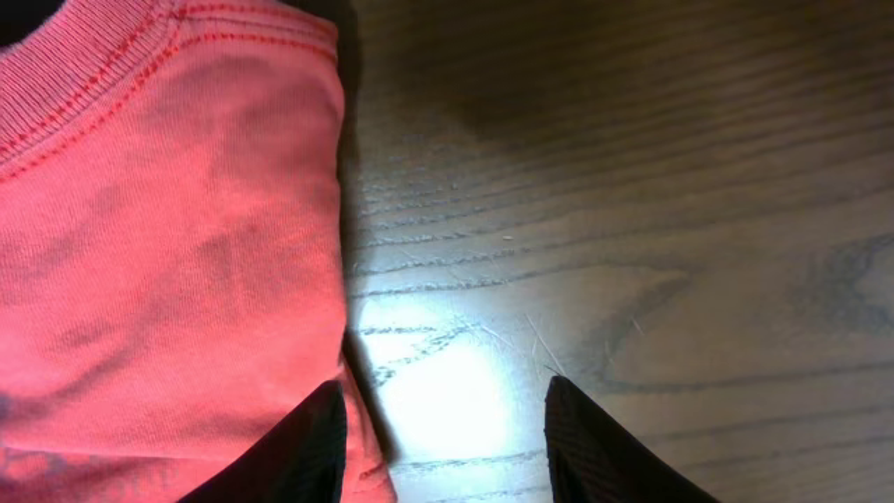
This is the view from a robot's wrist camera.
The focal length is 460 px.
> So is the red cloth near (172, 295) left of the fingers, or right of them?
It's left for the red cloth.
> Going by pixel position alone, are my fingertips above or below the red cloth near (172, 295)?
In the shot, the fingertips are below the red cloth near (172, 295).
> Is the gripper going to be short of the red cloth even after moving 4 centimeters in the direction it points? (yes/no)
yes
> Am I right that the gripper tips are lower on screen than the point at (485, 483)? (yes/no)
No.
